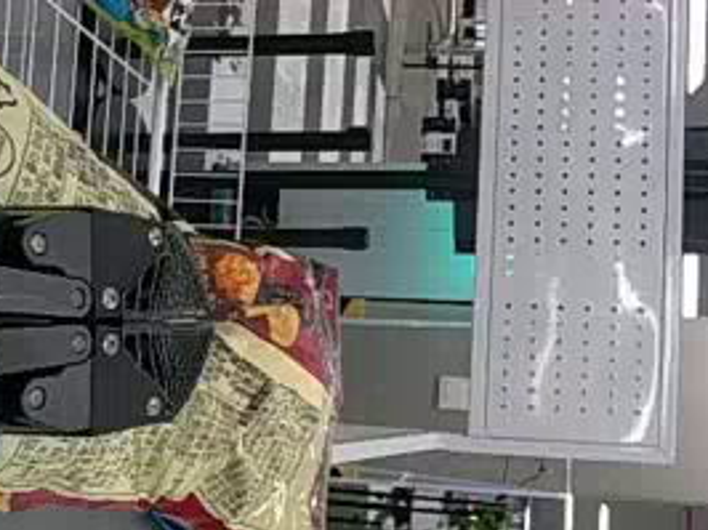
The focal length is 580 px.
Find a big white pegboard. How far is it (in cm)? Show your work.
Pixel: (573, 390)
Endpoints: (481, 223), (680, 231)
Size in pixels = √((680 - 481)² + (231 - 223)²) = 199 px
Physical size ≈ 19.4 cm
Depth = focal length × physical size / size in pixels = 580 × 19.4 / 199 = 56.5 cm
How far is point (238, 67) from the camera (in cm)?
285.1
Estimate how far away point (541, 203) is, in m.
0.580
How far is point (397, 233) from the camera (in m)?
2.295
